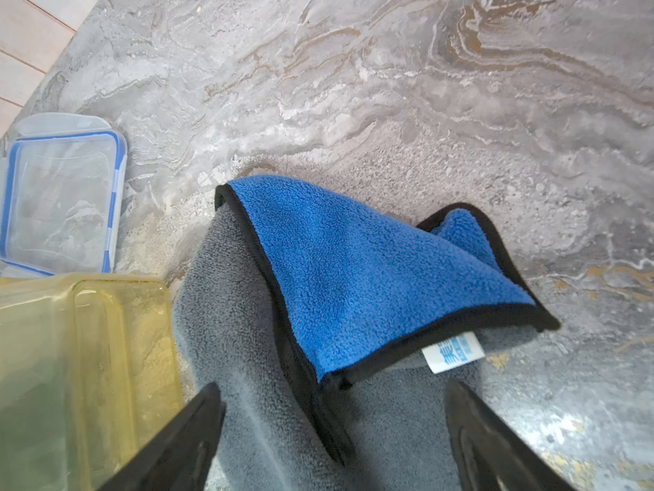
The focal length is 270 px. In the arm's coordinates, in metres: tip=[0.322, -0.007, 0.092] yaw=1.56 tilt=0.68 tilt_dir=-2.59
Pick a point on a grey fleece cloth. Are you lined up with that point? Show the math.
Grey fleece cloth: at (272, 454)
Where the gripper would land if lowered vertically: (371, 363)
Offset right in the image: about -0.052 m
Offset up in the image: about -0.048 m
Image right, in the arm's axes = (cos(yaw), sin(yaw)) = (cos(1.56), sin(1.56)) = (0.011, 1.000)
Image up, in the arm's axes = (-sin(yaw), cos(yaw)) = (-1.000, 0.011)
Move = offset right * image right + offset up * image up = -0.052 * (0.011, 1.000) + (-0.048) * (-1.000, 0.011) = (0.047, -0.053) m
New position = tip + move = (0.322, -0.007) + (0.047, -0.053) = (0.369, -0.060) m
Distance to move = sqrt(0.047^2 + (-0.053)^2) = 0.071 m
Lined up (within 0.02 m)? 0.071 >= 0.02, so no
